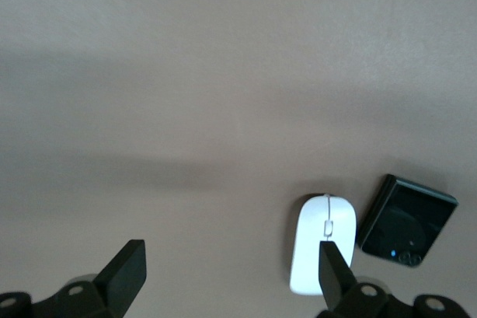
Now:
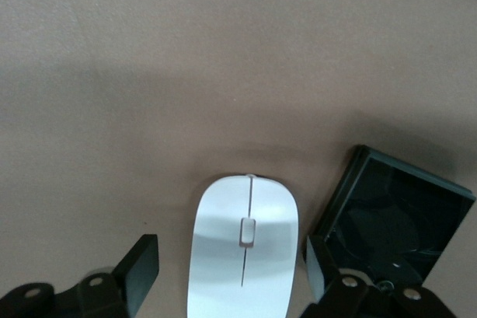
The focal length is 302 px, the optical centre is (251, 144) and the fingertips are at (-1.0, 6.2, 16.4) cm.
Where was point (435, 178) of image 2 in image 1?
[434, 192]
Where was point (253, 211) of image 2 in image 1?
[331, 216]
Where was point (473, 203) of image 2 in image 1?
[456, 206]
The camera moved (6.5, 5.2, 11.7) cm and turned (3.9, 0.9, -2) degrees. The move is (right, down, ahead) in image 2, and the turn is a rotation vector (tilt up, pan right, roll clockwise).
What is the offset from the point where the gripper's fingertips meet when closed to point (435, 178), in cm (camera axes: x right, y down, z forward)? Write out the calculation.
In image 1: (434, 192)
Lens distortion: small
Without the rotation = (434, 192) rotated by (-3.9, -0.9, 2) degrees = (428, 219)
Parallax in y = 219 − 178 = 41 px
Pixels from centre = 219 − 144 = 75 px
Depth = (focal length × move down − pixels from centre × move ahead) / parallax = (302 × 5.2 − 75 × 11.7) / 41 = (1570.4 − 877.5) / 41 = 692.9 / 41 = 16.9 cm
Right of the camera = (x − centre x) × depth / focal length = (435 − 251) × 16.9 / 302 = 10.3 cm
Down from the camera = (y − centre y) × depth / focal length = (178 − 144) × 16.9 / 302 = 1.9 cm
From the fingertips = (right, down, depth) − fingertips = (10.3, 1.9, 16.9) − (-1.0, 6.2, 16.4) = (11.3, -4.3, 0.5) cm
Is that point where the fingertips would close? no
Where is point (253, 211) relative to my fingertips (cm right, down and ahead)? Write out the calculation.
In image 1: (331, 216)
Lens distortion: small
Without the rotation = (331, 216) rotated by (-3.9, -0.9, 2) degrees = (324, 241)
Parallax in x = 324 − 253 = 71 px
Pixels from centre = 324 − 251 = 73 px
Depth = (focal length × move right − pixels from centre × move ahead) / parallax = (302 × 6.5 − 73 × 11.7) / 71 = (1963 − 854.1) / 71 = 1108.9 / 71 = 15.6 cm
Right of the camera = (x − centre x) × depth / focal length = (253 − 251) × 15.6 / 302 = 0.1 cm
Down from the camera = (y − centre y) × depth / focal length = (211 − 144) × 15.6 / 302 = 3.5 cm
From the fingertips = (right, down, depth) − fingertips = (0.1, 3.5, 15.6) − (-1.0, 6.2, 16.4) = (1.1, -2.7, -0.8) cm
Is that point where the fingertips would close? no
